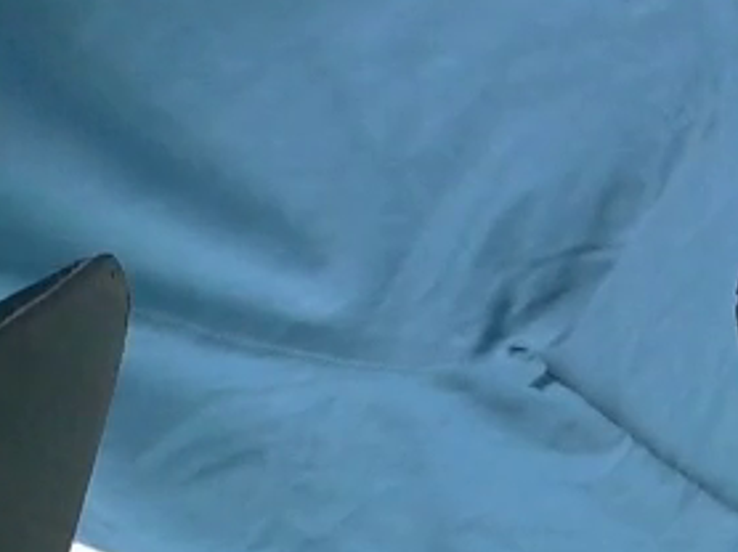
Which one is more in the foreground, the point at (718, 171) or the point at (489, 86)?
the point at (489, 86)
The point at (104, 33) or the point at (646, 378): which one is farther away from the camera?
the point at (646, 378)
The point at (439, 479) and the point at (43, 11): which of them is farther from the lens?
the point at (439, 479)
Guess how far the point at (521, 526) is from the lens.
35.2 centimeters
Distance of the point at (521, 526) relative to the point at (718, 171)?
13.3 centimeters
